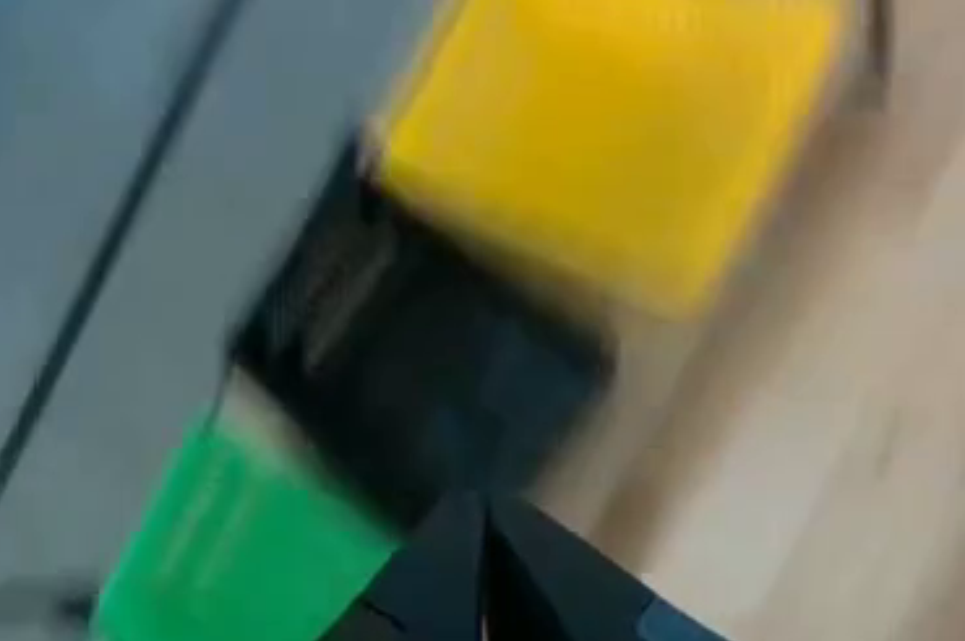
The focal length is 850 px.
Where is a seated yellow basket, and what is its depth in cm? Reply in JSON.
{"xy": [608, 105], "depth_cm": 33.9}
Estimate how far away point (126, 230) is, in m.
2.01
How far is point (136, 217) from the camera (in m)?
1.99
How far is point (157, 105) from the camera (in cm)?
202.8
